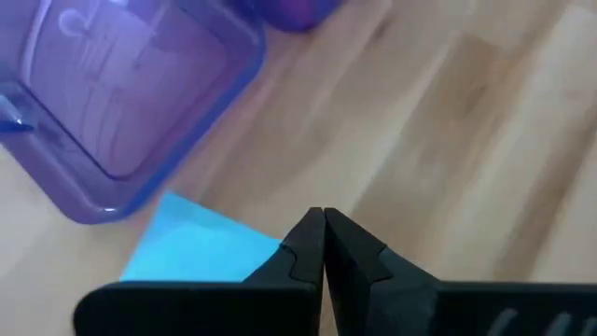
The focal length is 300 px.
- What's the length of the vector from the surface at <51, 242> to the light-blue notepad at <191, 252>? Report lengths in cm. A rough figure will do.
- Around 8 centimeters.
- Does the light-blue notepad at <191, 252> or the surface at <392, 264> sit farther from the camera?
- The more distant is the light-blue notepad at <191, 252>.
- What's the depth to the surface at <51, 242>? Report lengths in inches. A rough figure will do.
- I'd say 7 inches.
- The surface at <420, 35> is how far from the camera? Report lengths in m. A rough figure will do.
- Looks like 0.18 meters.
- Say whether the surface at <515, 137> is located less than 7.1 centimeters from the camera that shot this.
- No
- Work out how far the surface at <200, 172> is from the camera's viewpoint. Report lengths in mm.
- Its depth is about 171 millimeters.
